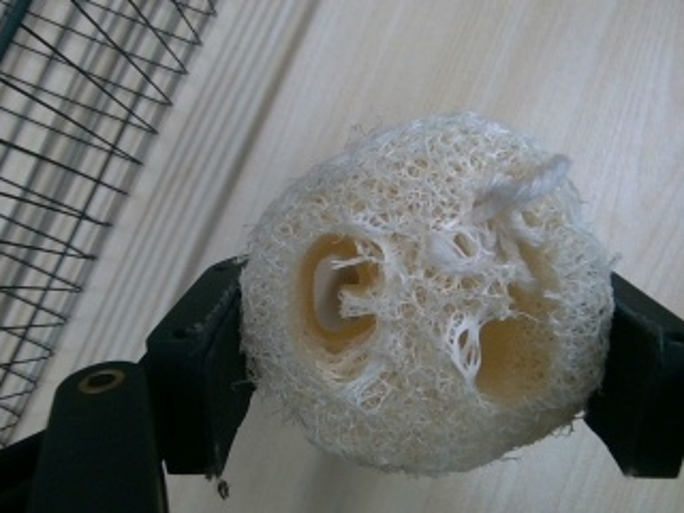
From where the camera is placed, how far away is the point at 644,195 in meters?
0.174

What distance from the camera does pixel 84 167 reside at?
186 millimetres

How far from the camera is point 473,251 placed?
0.246 ft

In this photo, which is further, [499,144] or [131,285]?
[131,285]

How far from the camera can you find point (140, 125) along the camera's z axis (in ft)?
0.610

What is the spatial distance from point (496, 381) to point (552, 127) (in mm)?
135

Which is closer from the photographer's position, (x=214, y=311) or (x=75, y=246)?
(x=214, y=311)

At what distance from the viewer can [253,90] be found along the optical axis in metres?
0.185

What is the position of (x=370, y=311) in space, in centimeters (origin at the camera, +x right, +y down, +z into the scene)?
(0.5, 0.9, 7.6)

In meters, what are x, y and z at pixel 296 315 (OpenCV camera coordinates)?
(-0.008, 0.010, 0.080)

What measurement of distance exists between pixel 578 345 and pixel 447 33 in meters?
0.150

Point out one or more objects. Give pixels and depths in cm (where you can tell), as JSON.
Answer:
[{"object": "wire basket", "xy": [7, 182]}, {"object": "pale round loofah sponge", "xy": [428, 293], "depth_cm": 7.5}]

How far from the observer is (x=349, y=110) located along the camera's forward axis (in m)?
0.183

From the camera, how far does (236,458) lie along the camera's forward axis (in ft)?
0.567

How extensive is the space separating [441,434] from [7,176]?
19.5 centimetres

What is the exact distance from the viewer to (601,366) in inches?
3.05

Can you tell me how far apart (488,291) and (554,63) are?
0.482 ft
